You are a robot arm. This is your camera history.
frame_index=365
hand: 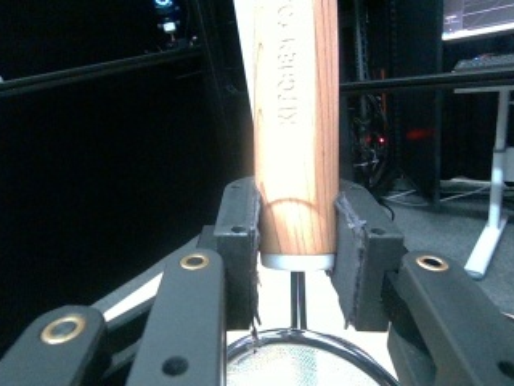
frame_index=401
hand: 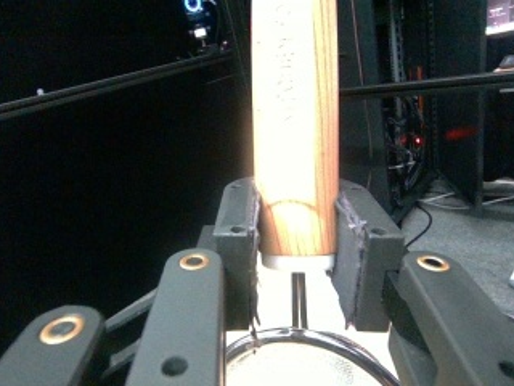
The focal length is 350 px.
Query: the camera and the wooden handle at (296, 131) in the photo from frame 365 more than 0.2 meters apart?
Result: no
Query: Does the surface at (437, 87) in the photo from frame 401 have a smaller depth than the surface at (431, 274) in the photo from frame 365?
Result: no
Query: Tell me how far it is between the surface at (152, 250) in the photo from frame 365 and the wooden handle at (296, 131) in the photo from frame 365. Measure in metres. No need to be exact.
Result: about 1.3 meters
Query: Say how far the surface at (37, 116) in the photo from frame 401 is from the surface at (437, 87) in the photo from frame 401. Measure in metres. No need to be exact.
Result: about 1.1 meters
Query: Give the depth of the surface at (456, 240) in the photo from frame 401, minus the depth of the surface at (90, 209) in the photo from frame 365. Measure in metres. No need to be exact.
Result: 0.4 meters
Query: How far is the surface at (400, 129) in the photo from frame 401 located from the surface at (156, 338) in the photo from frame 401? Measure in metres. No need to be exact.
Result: about 2.0 meters
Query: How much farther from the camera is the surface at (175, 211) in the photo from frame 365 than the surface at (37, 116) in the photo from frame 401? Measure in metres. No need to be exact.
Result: 0.4 meters
